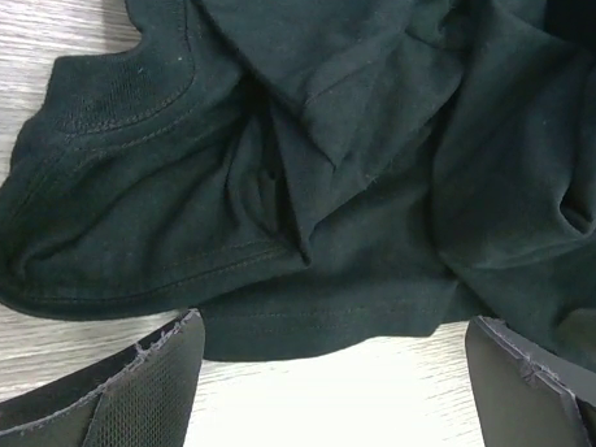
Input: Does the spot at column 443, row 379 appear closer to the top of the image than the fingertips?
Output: no
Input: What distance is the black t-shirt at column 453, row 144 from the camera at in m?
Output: 0.245
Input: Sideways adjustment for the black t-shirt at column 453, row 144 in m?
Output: right: 0.054
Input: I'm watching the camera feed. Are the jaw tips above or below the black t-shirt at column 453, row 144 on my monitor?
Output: below
